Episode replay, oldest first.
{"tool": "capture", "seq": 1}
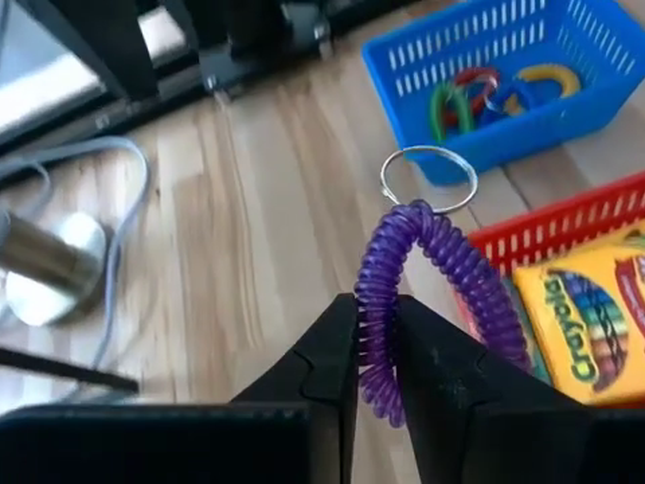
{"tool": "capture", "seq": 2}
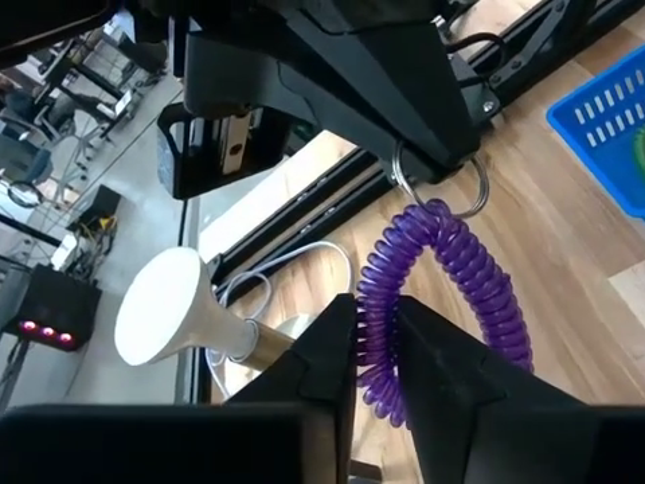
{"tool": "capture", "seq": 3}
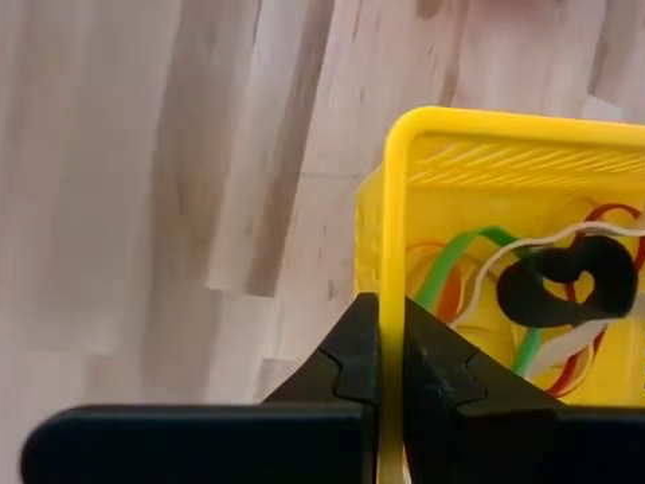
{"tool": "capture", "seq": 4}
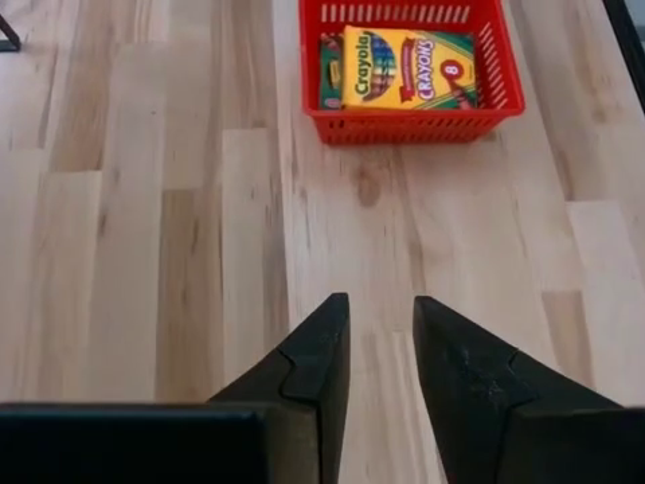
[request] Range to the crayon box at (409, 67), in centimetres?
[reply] 31.8
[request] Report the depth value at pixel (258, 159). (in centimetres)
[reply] 33.6
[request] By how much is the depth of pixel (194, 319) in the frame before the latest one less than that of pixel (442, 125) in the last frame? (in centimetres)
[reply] 4.3
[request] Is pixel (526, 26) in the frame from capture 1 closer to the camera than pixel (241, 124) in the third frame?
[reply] no
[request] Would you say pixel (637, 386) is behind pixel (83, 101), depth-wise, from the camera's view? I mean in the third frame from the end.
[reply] no
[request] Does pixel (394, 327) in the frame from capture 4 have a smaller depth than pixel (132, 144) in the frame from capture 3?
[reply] no
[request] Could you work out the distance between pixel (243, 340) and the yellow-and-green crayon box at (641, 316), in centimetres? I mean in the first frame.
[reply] 23.2
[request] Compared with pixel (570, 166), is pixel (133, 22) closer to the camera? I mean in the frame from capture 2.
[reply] yes
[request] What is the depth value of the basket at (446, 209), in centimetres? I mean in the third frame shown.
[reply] 16.2
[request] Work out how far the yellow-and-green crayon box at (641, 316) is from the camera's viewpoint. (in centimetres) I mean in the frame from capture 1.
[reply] 19.3
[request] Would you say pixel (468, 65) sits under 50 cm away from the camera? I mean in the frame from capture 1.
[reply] yes
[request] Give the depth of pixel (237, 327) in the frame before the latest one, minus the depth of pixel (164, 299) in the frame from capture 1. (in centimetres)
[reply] -6.4
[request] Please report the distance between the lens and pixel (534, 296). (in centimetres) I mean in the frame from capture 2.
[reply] 30.6
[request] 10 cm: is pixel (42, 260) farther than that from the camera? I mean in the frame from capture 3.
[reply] yes
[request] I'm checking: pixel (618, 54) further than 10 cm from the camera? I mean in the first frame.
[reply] yes
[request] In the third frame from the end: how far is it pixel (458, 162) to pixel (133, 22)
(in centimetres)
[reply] 10.6
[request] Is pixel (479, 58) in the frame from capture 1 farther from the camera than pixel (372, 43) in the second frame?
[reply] yes
